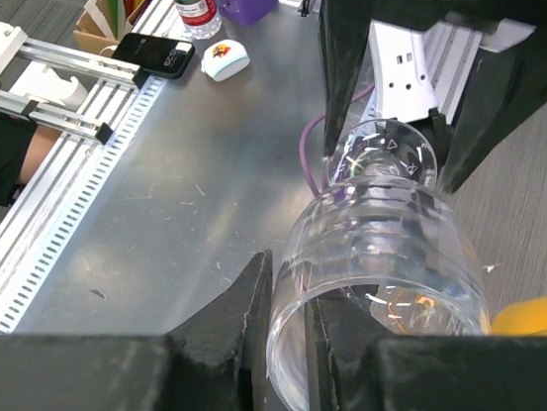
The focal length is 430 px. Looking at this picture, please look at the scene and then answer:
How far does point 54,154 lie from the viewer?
729 mm

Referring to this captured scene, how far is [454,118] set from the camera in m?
0.630

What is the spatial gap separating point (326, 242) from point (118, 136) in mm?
665

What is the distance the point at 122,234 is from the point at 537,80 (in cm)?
58.7

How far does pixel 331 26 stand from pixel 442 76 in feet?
1.783

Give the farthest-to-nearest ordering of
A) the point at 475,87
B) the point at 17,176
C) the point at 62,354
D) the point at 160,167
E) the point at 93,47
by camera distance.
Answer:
the point at 93,47, the point at 17,176, the point at 160,167, the point at 475,87, the point at 62,354

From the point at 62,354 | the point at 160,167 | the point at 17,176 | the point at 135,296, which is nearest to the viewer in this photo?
the point at 62,354

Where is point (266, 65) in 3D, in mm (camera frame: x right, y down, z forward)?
(-11, -233, 724)

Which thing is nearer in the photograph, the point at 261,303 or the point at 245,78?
the point at 261,303

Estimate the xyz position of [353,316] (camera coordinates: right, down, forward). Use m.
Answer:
(0.017, 0.024, 0.090)

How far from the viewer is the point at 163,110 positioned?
2.377ft

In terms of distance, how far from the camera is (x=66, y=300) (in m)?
0.621

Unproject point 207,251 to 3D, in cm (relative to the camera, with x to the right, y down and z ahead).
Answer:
(-9.3, 6.5, 61.1)

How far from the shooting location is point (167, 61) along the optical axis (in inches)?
29.36

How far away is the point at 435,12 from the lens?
0.197 metres

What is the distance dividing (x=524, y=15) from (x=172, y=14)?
0.751 m

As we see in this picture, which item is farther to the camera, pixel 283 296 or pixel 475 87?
pixel 475 87

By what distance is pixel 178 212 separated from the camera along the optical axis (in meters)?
0.643

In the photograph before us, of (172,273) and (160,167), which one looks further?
(160,167)

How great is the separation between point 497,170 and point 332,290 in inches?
22.25

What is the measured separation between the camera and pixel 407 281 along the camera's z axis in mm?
109

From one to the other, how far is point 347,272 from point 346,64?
117 mm

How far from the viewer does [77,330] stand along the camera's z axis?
600 mm
